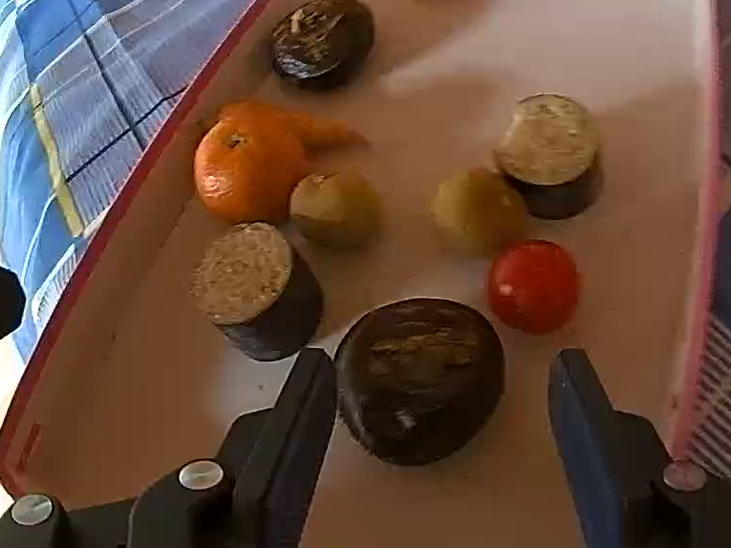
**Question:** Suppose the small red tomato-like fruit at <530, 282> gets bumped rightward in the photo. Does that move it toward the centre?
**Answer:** No.

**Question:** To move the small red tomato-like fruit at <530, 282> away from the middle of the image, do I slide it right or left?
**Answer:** Right.

